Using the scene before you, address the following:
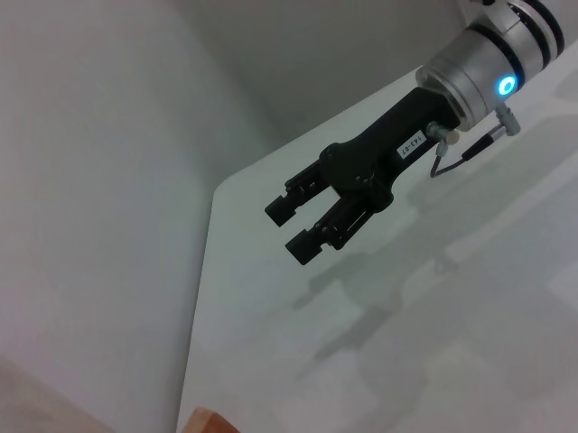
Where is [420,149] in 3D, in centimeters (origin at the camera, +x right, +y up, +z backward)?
(8.6, 4.4, -34.5)

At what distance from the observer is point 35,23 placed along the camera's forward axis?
1.809ft

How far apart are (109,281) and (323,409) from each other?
227mm

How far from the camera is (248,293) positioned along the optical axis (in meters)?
0.54

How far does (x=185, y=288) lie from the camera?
1.952 feet

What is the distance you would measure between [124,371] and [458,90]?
344mm

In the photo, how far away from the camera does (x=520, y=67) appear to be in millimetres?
337

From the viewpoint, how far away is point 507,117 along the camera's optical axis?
0.36m

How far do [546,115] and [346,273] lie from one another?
0.22 metres

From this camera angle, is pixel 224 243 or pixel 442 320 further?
pixel 224 243

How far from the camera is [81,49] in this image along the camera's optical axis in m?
0.61

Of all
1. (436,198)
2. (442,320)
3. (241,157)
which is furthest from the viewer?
(241,157)

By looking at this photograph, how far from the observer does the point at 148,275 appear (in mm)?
549

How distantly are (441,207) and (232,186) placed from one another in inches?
12.78

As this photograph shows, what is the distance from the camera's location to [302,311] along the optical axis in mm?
474

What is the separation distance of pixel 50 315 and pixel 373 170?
270 millimetres

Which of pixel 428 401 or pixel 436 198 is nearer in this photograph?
pixel 428 401

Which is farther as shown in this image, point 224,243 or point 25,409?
point 224,243

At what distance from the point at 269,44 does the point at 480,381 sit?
794 millimetres

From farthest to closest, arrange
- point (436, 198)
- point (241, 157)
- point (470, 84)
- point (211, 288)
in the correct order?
point (241, 157) > point (211, 288) > point (436, 198) > point (470, 84)

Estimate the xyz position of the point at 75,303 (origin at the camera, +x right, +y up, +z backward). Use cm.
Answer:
(-16.9, -6.9, -45.1)

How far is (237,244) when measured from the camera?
2.011ft

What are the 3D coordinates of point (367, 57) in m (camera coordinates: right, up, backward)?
(0.157, 0.305, -1.036)
